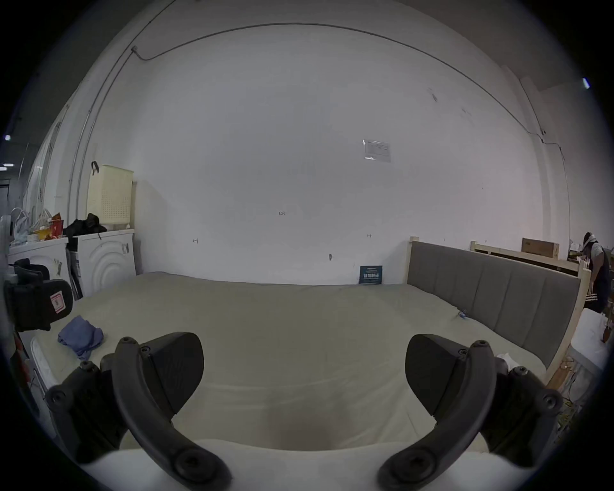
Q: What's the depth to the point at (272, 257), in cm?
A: 120.6 cm
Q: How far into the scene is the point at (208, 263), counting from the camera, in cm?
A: 118.7 cm
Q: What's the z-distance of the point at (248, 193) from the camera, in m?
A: 1.153 m
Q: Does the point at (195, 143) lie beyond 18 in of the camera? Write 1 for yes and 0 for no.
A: 1
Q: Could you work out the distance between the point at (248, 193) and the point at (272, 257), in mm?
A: 468 mm
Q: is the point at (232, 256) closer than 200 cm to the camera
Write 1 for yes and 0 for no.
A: 1
